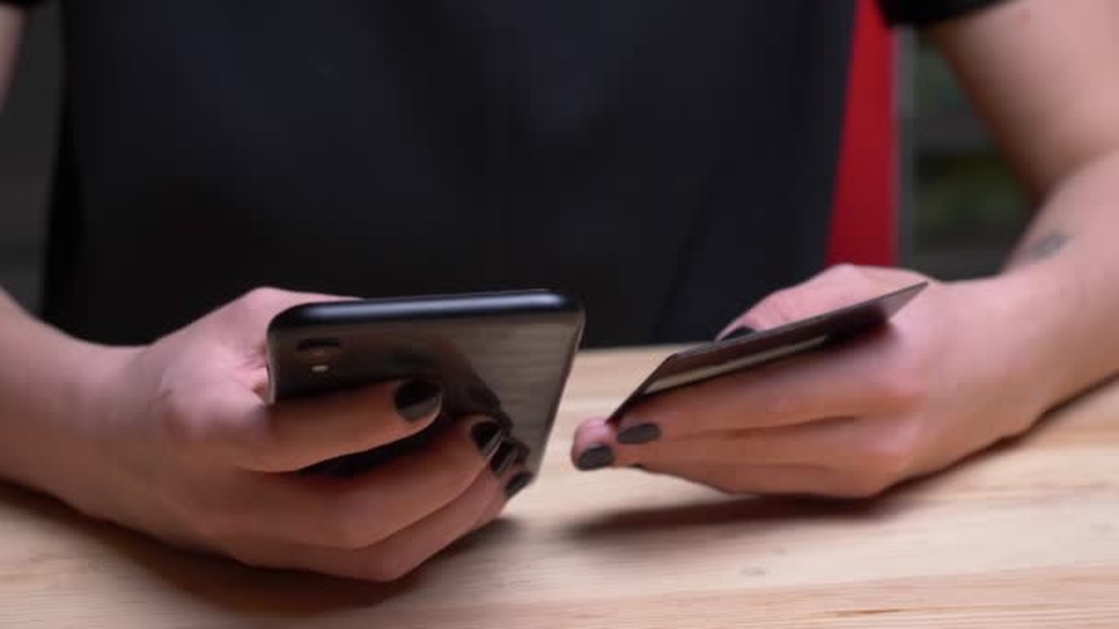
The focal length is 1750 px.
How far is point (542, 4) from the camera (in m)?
0.598
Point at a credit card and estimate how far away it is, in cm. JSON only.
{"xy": [768, 344], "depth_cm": 41.6}
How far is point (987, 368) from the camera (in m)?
0.469
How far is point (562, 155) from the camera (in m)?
0.613
